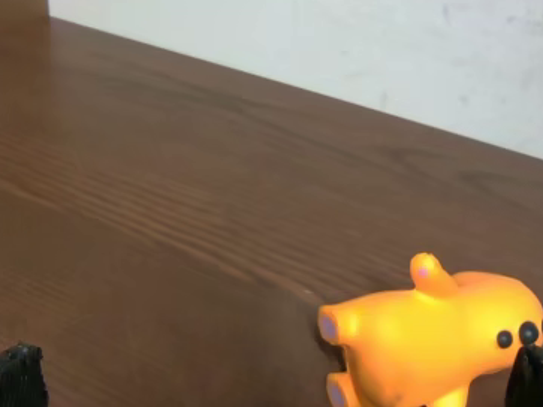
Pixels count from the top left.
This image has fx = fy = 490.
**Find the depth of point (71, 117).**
Depth: 48.4cm.

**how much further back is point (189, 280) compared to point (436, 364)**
Approximately 8.8cm.

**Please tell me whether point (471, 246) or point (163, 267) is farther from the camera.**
I'd go with point (471, 246).

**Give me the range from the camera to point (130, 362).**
The depth is 27.6cm.

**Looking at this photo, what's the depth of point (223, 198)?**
Its depth is about 41.5cm.

